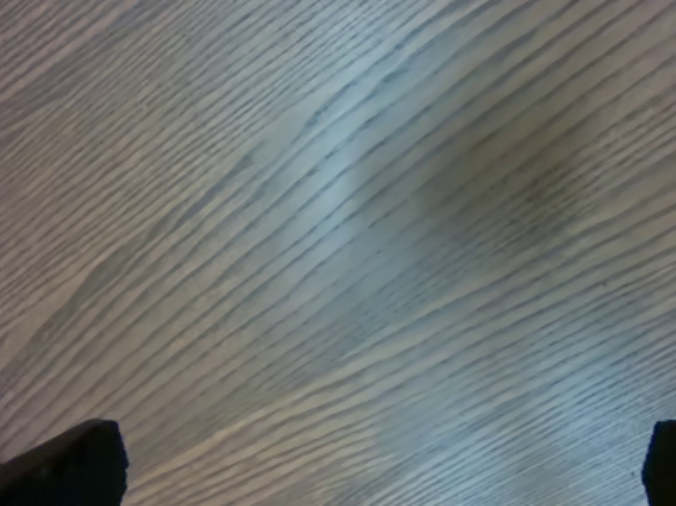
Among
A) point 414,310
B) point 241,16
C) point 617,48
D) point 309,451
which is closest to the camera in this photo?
point 617,48

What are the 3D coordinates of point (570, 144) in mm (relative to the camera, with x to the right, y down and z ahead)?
(113, -53, 258)

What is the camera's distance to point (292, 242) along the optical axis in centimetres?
29.5

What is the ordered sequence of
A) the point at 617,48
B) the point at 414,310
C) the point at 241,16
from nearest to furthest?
the point at 617,48 → the point at 241,16 → the point at 414,310

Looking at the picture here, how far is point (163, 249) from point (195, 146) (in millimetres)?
60

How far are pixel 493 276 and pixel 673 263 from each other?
9.0 cm

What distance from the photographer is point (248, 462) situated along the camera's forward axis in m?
0.336

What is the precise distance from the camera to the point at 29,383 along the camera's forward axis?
34.6 cm

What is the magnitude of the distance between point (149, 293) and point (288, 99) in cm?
13.5

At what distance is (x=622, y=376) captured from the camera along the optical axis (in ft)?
0.933

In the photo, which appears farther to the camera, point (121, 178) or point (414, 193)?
point (121, 178)

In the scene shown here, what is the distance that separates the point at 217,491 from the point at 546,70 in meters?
0.305

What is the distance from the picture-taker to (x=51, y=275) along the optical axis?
1.061 ft

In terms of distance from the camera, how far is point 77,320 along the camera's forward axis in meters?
0.329

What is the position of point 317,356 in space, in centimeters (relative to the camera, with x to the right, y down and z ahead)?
(-1.1, 5.8, 31.0)

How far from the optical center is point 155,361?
1.075 feet

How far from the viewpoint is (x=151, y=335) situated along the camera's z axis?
32.3 centimetres

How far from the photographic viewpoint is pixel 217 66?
27.7 centimetres

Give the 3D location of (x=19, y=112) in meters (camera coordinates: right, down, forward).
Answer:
(-0.168, -0.074, 0.301)

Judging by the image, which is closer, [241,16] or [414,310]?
[241,16]

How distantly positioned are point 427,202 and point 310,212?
6.1cm

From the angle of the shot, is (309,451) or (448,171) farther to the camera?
(309,451)

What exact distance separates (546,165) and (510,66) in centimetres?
5.0
